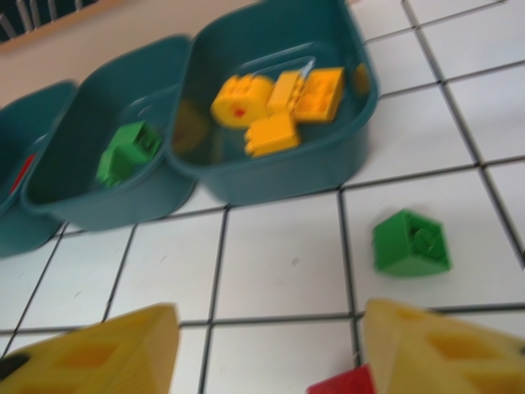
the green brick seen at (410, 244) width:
43 mm
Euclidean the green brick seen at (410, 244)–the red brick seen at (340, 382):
84 mm
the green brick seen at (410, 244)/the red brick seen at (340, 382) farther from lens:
the green brick
